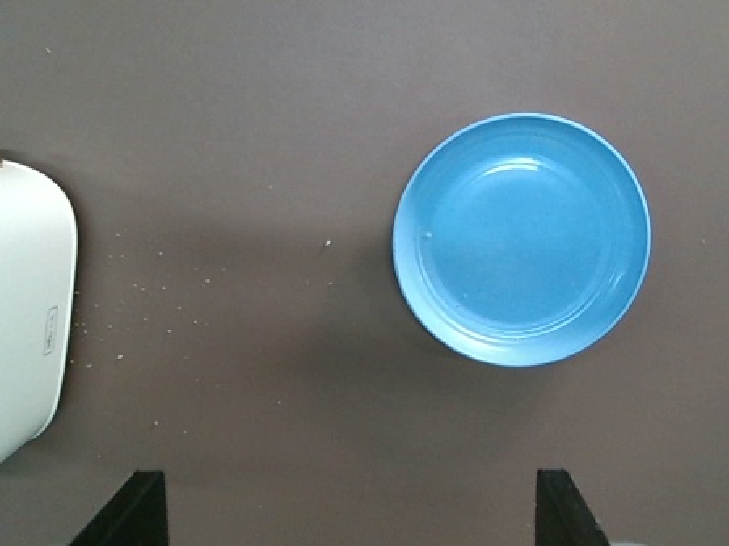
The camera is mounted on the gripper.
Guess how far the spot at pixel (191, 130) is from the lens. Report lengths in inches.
Roughly 19 inches

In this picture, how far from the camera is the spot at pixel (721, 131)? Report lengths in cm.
Roughly 48 centimetres

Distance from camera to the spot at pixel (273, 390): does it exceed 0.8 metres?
No

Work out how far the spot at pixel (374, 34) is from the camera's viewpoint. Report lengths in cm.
Roughly 47 centimetres

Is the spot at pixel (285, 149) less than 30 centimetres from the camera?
No

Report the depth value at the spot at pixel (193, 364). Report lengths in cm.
Roughly 53 centimetres

